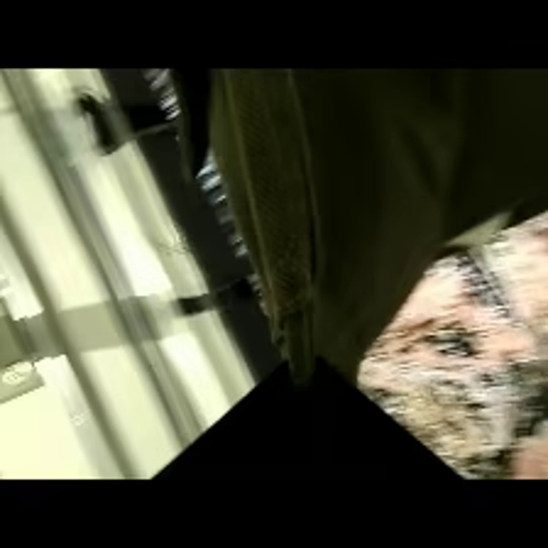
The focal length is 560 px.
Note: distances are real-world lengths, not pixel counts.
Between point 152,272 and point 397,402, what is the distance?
223mm

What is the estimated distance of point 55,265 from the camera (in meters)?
0.474

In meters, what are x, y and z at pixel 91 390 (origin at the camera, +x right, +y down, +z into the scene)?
(-0.125, 0.073, 0.476)

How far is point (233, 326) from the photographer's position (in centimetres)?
45.3

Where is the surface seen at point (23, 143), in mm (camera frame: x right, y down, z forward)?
(-182, -136, 474)

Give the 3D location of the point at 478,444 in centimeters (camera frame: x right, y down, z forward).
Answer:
(18.5, 10.8, 43.4)

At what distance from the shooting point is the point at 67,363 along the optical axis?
471 millimetres

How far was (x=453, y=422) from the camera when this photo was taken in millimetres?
436

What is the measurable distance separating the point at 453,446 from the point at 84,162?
375mm

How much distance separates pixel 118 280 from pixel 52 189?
3.75 inches

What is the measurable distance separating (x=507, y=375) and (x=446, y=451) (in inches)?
2.97

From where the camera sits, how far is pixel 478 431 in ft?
1.418

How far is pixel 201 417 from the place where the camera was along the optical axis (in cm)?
46.6

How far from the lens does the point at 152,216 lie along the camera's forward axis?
459 millimetres

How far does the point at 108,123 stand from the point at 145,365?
201mm

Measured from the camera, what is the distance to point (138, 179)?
458mm

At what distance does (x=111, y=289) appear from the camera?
469mm

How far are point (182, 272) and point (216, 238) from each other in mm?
40
